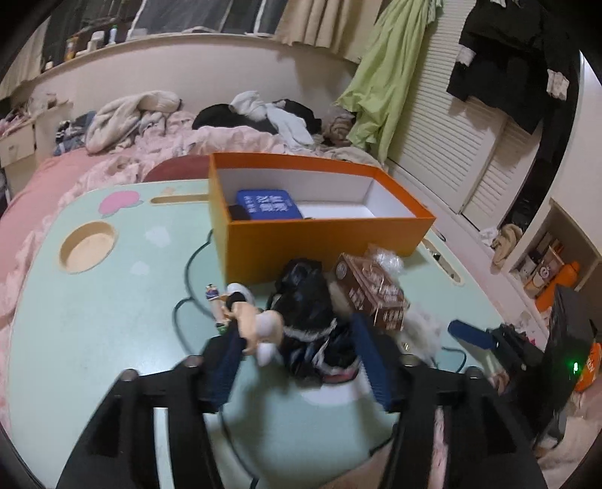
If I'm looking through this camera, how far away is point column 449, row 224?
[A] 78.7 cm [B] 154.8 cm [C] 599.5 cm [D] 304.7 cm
[A] 78.7 cm
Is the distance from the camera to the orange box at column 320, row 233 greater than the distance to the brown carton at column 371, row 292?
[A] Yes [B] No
[A] Yes
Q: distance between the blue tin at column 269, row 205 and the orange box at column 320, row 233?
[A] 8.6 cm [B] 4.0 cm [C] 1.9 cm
[A] 8.6 cm
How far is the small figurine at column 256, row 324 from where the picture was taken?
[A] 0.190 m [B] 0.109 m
[B] 0.109 m
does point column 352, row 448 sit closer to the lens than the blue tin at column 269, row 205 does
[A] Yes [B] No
[A] Yes
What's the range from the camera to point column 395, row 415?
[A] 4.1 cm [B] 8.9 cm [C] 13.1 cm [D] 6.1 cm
[C] 13.1 cm
